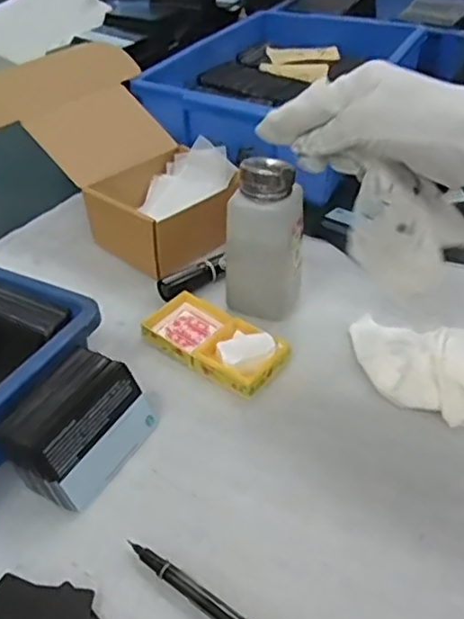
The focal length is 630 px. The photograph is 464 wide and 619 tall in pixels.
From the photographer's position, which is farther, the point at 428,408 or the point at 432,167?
the point at 428,408

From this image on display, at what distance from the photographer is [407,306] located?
0.51 metres

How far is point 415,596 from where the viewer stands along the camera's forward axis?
33.7cm

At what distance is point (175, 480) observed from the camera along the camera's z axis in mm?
395

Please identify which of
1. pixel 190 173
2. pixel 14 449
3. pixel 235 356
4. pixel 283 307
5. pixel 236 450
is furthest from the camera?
pixel 190 173

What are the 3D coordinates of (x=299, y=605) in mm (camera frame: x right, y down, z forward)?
(36, 159, 334)

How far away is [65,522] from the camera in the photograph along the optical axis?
0.38m

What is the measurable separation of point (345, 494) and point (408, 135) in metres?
0.22

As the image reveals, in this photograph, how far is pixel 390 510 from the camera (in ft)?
1.24

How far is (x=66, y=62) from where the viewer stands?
0.63 m

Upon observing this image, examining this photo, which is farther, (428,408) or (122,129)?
(122,129)

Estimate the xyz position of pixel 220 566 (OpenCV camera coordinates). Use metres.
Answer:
(-0.006, 0.145, 0.351)

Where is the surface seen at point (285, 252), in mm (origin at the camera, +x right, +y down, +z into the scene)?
(41, -44, 488)

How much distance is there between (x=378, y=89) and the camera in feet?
1.26

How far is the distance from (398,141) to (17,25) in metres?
0.82

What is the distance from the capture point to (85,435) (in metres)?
0.39

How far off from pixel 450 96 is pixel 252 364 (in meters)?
0.21

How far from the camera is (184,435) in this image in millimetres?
423

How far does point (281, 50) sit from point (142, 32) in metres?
0.19

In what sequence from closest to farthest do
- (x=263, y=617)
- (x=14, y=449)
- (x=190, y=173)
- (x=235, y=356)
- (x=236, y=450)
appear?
1. (x=263, y=617)
2. (x=14, y=449)
3. (x=236, y=450)
4. (x=235, y=356)
5. (x=190, y=173)

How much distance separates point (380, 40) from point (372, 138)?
0.55 metres

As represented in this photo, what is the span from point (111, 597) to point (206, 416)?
0.448 feet

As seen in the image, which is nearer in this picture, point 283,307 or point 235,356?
point 235,356
